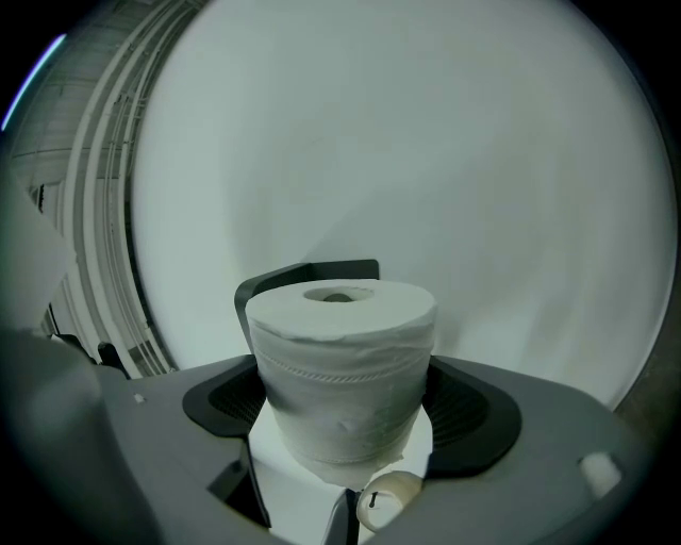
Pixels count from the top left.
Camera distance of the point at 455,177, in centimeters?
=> 10.4 cm.
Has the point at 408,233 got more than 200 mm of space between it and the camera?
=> Nope.
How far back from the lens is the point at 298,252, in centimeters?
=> 16.3 cm.
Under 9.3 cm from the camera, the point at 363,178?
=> Nope.
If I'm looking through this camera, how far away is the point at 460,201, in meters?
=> 0.110 m.
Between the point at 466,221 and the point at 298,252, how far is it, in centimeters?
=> 16.1 cm.
